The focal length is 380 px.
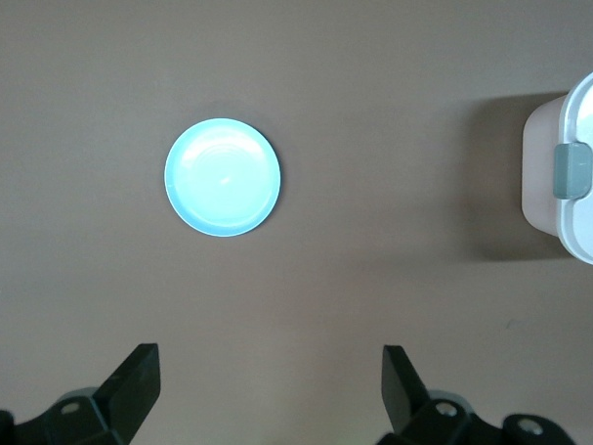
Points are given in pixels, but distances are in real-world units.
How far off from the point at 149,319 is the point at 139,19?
1.604ft

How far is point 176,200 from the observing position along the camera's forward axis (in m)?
0.61

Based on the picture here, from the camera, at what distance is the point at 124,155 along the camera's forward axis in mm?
614

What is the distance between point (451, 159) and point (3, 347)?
841mm

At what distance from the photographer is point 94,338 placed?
0.66 m

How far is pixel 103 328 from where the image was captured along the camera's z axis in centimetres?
65.9

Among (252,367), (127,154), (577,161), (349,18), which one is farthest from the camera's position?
(252,367)

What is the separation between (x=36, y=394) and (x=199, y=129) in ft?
1.87

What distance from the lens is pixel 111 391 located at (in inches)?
4.52

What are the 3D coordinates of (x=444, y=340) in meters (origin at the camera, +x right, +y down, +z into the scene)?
(0.250, 0.199, 0.636)

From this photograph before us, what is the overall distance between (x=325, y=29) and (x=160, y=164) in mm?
334

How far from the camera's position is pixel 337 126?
0.59 meters

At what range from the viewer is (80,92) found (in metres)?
0.60

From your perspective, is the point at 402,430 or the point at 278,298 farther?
the point at 278,298

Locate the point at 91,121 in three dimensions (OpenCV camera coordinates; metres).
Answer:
(-0.333, -0.163, 0.608)

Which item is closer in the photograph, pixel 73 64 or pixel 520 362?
pixel 73 64

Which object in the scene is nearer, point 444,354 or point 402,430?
point 402,430

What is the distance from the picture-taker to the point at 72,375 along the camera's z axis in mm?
675

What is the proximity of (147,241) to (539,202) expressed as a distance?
60.3 cm

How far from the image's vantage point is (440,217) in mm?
607

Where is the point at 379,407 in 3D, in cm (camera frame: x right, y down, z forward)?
(14.5, 32.3, 65.8)

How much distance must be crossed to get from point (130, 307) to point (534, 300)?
681 millimetres

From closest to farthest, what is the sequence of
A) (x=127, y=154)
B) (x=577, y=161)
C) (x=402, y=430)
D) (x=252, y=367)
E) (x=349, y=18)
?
1. (x=402, y=430)
2. (x=577, y=161)
3. (x=349, y=18)
4. (x=127, y=154)
5. (x=252, y=367)
